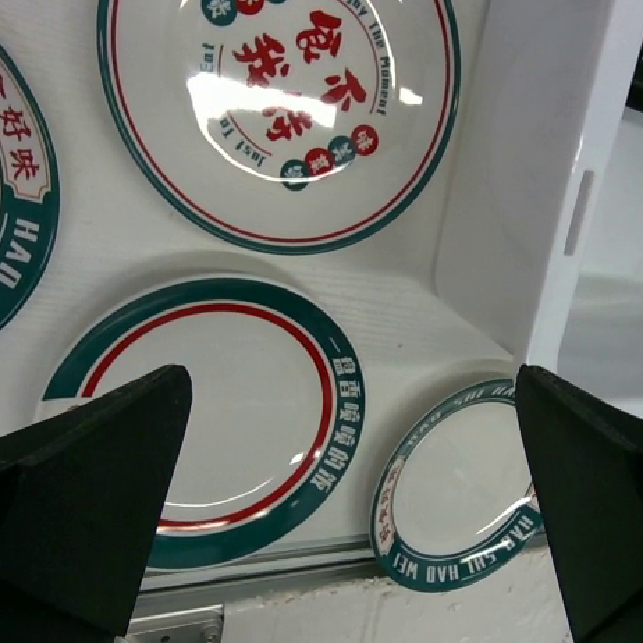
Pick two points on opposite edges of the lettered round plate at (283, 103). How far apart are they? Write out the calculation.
Physical size ≈ 19.6 cm
Opposite edges: (113, 114), (454, 114)
Size in pixels = 454 − 113 = 341 px
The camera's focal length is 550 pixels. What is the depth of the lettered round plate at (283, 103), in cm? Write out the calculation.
Distance from the camera = focal length × physical size / size in pixels = 550 × 19.6 / 341 = 31.6 cm
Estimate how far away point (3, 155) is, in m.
0.251
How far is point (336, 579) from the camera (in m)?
0.434
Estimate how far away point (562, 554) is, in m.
0.115
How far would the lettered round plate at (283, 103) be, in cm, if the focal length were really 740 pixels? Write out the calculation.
Distance from the camera = focal length × physical size / size in pixels = 740 × 19.6 / 341 = 42.5 cm
